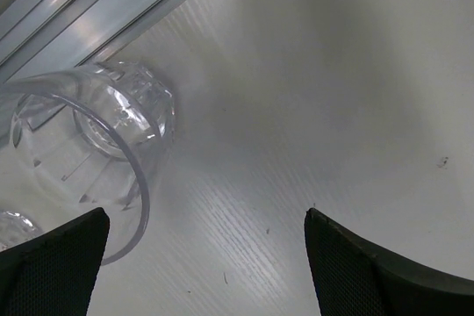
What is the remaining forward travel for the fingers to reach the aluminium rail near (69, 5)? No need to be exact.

109mm

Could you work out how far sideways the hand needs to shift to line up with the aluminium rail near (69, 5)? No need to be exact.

76mm to the left

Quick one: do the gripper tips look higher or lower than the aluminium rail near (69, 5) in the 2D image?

lower

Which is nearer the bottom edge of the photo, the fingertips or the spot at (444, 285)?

the spot at (444, 285)

